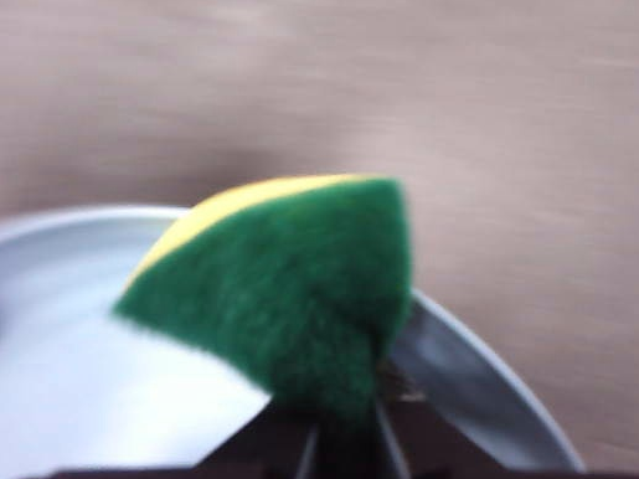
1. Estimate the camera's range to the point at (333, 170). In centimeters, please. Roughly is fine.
It's about 34 centimeters away.
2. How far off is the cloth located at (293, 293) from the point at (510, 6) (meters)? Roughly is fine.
It's about 0.39 meters.
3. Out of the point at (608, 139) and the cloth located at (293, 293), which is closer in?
The cloth located at (293, 293).
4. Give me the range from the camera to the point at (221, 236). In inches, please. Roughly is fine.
Estimated at 4 inches.
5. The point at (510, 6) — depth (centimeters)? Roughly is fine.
Maybe 41 centimeters.
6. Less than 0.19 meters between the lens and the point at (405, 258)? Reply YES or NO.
YES.
